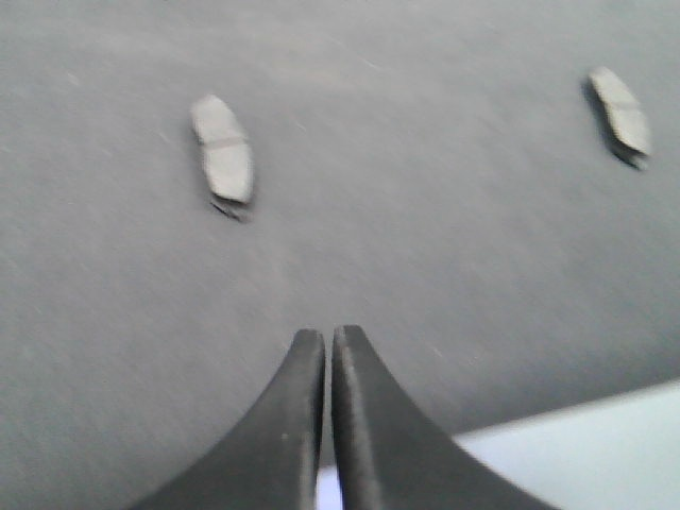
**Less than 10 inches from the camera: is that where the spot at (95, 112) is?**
No.

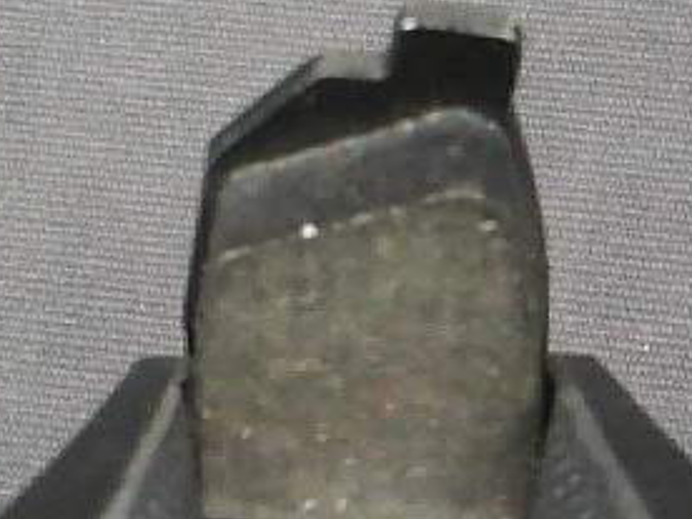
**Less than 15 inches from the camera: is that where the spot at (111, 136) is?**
Yes.

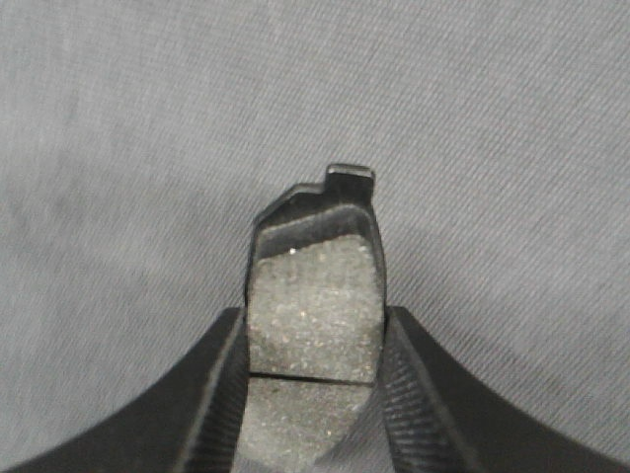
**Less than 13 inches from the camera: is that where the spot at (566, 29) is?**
Yes.

